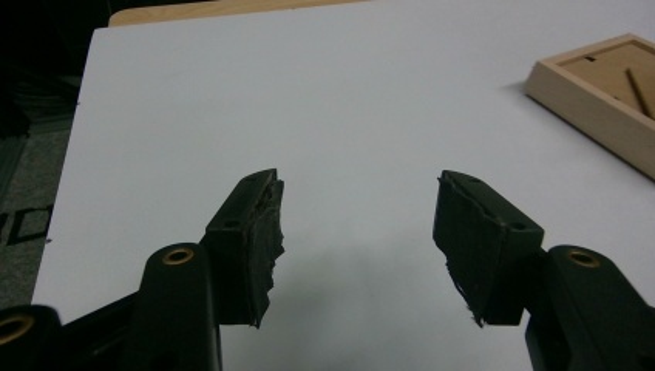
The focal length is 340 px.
(1) What is the depth value of the surface at x=232, y=139, in mm?
Solution: 233
(2) Pick the farther one: the surface at x=546, y=282 or the surface at x=654, y=243.
Solution: surface at x=654, y=243
(3) The surface at x=623, y=62 — depth, in mm?
Solution: 268
